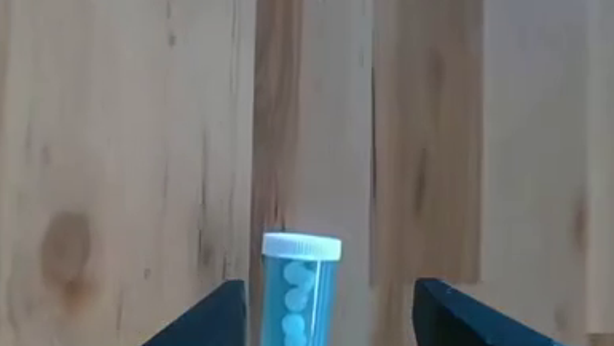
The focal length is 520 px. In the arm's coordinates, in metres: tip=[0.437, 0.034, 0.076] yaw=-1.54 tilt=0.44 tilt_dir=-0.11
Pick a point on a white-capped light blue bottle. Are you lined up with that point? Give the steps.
White-capped light blue bottle: pixel (302, 255)
Going straight down, the gripper lands at: (305, 278)
Error right in the image ≈ -0.003 m
Error up in the image ≈ 0.008 m
Image right, in the arm's axes = (cos(yaw), sin(yaw)) = (cos(-1.54), sin(-1.54)) = (0.031, -1.000)
Image up, in the arm's axes = (-sin(yaw), cos(yaw)) = (1.000, 0.031)
Move = error right · image right + error up · image up = -0.003 · (0.031, -1.000) + 0.008 · (1.000, 0.031) = (0.008, 0.003) m
Target = tip + move = (0.437, 0.034) + (0.008, 0.003) = (0.445, 0.037) m
Distance to move = √(0.008² + 0.003²) = 0.009 m
Lined up (within 0.02 m)? 0.009 < 0.02, so yes
